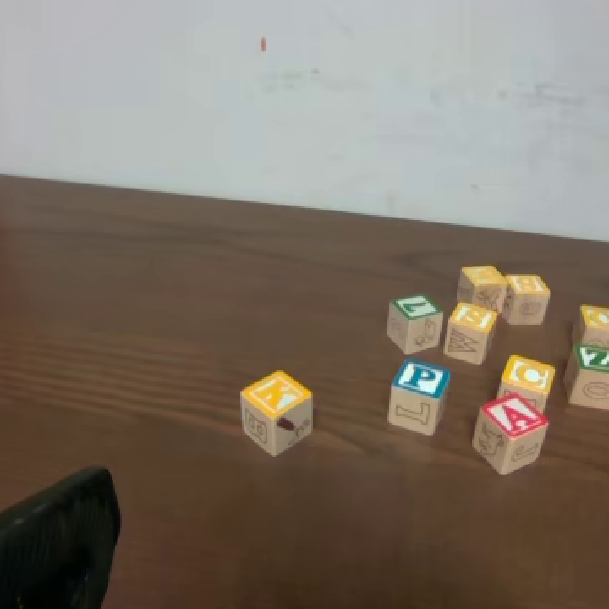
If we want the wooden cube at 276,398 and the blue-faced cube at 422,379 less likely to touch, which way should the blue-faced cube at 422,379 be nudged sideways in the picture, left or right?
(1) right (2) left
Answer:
1
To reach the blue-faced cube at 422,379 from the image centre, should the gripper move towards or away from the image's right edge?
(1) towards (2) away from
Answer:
1
